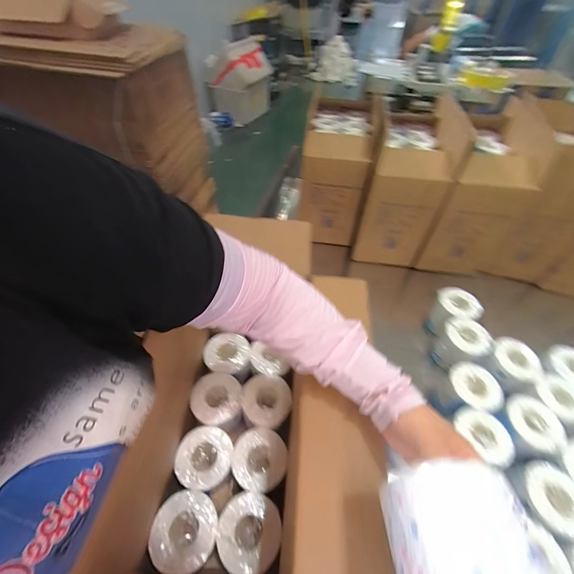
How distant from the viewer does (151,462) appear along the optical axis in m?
0.493

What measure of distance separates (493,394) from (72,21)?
4.848ft

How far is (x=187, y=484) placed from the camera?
46.7 centimetres

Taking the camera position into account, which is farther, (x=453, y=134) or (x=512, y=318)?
(x=512, y=318)

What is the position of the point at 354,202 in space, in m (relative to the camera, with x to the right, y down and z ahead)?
(0.214, -0.269, 0.894)

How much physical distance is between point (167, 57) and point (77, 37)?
30.2 centimetres

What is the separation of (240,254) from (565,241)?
1011 mm

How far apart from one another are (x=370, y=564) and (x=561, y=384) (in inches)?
24.72

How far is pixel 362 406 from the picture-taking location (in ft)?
1.049

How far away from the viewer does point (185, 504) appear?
0.444 meters

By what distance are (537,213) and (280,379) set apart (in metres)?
0.816

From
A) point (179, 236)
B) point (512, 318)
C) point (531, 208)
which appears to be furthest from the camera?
point (512, 318)

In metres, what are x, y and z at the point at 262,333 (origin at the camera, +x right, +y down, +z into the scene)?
(-0.030, 0.056, 0.336)

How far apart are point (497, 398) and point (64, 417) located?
28.62 inches

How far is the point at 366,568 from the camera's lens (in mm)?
255

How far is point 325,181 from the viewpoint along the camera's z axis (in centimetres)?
85.4

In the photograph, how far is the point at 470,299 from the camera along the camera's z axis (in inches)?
30.12

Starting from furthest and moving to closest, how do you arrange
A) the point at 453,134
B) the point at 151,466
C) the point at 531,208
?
the point at 453,134 > the point at 531,208 > the point at 151,466

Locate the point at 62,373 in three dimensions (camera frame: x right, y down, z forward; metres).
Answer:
(-0.128, 0.049, 0.159)

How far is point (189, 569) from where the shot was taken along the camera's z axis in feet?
1.322

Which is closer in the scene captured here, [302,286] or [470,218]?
[302,286]

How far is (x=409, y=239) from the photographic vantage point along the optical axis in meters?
0.894

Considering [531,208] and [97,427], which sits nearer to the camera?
[97,427]
